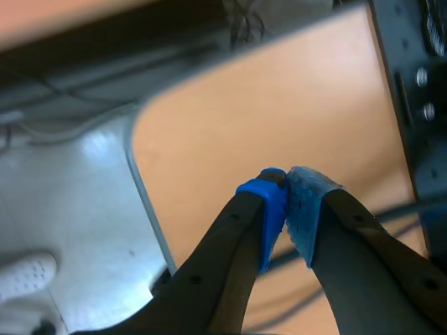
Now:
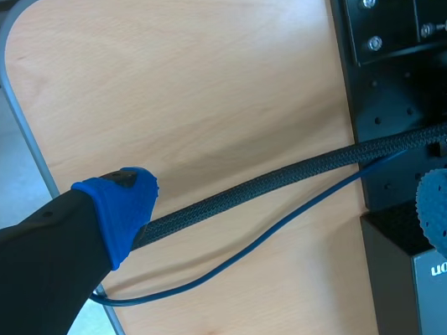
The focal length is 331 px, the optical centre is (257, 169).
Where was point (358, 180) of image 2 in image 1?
[419, 228]
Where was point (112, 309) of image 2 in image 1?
out of view
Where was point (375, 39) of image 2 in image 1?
[429, 109]
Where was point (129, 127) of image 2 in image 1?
[222, 189]
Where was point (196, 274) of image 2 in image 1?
[276, 313]
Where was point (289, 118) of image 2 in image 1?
[355, 176]
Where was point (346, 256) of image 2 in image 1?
hidden
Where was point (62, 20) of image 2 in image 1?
[174, 109]
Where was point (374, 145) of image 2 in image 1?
[434, 200]
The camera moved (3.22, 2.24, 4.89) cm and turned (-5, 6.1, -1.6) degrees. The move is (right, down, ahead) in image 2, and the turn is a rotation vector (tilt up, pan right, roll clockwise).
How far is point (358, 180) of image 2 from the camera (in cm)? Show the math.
Match in image 1: (419, 228)
Lens distortion: small
With the camera's turn undone = (419, 228) rotated by (5, -6.1, 1.6) degrees = (375, 200)
Shift in y = 200 - 180 = 20 px
Pixels from centre = 200 - 169 = 31 px
Depth = (focal length * move down - pixels from centre * move ahead) / shift = (331 * 2.24 - 31 * 4.89) / 20 = (741.44 - 151.59) / 20 = 589.85 / 20 = 29.5 cm
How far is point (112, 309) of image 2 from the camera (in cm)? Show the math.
Match in image 1: out of view, so can't triangulate
Depth by eye ~ 27.6 cm
